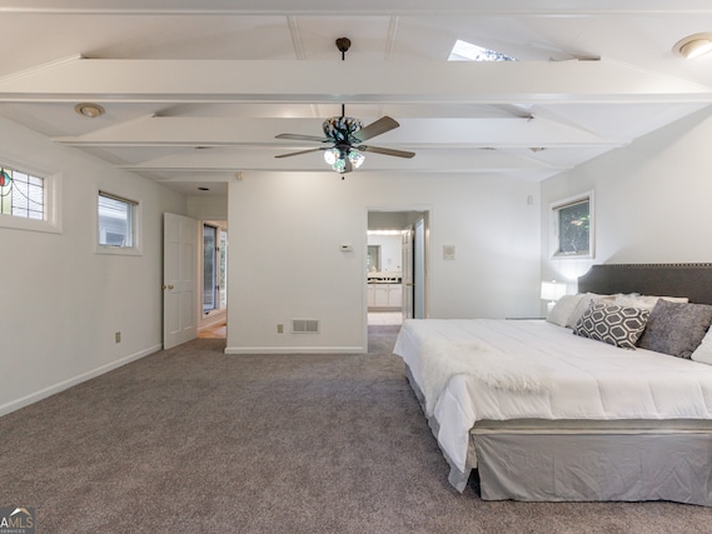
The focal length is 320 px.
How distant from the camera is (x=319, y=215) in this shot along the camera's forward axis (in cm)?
460

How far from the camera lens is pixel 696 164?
250cm

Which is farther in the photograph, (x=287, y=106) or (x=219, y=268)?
(x=219, y=268)

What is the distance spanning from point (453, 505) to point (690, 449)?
1288 mm

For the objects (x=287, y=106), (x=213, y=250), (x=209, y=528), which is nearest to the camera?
(x=209, y=528)

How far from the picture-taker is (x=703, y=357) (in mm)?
1875

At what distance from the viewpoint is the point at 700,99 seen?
2.28m

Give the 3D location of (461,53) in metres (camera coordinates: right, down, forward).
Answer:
(0.98, -1.99, 2.95)

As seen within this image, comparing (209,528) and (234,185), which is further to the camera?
(234,185)

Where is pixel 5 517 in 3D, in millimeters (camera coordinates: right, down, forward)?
(-1747, 1247, 1568)

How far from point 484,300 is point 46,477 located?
4.68m

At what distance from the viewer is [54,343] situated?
311 centimetres

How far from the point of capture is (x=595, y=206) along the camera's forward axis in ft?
11.7

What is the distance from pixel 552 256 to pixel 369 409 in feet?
11.0

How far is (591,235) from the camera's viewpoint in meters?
3.60

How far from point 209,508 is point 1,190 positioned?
3181 millimetres

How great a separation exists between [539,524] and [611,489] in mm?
487

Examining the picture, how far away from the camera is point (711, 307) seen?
6.94 feet

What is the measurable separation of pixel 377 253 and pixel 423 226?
15.1ft

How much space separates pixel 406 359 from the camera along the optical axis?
3.10m

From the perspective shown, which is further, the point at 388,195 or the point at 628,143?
the point at 388,195

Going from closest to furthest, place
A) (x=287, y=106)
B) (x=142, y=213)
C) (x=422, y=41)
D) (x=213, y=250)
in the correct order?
(x=422, y=41) < (x=287, y=106) < (x=142, y=213) < (x=213, y=250)

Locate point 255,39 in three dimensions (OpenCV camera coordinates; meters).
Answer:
(-0.85, -1.93, 2.68)
